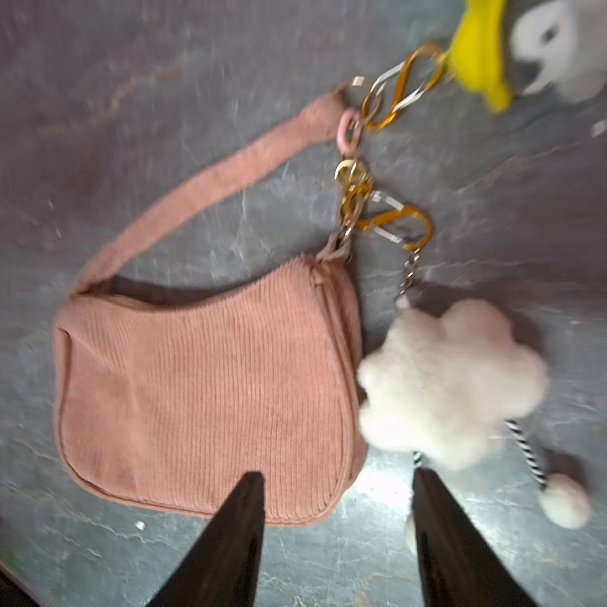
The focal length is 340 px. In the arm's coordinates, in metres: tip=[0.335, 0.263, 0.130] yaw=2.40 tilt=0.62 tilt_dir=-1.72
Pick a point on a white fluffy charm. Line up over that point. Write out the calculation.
White fluffy charm: at (448, 383)
Where the gripper would land: (394, 414)
Error right in the image ≈ 0.025 m
Error up in the image ≈ 0.016 m
Image right, in the arm's axes = (cos(yaw), sin(yaw)) = (cos(2.40), sin(2.40)) = (-0.737, 0.675)
Image up, in the arm's axes = (-sin(yaw), cos(yaw)) = (-0.675, -0.737)
Move = error right × image right + error up × image up = 0.025 × (-0.737, 0.675) + 0.016 × (-0.675, -0.737) = (-0.029, 0.005) m
New position = tip + move = (0.335, 0.263) + (-0.029, 0.005) = (0.306, 0.268) m
Distance to move = √((-0.029)² + 0.005²) = 0.029 m
Lined up before the move (within 0.02 m)? 0.029 ≥ 0.02, so no
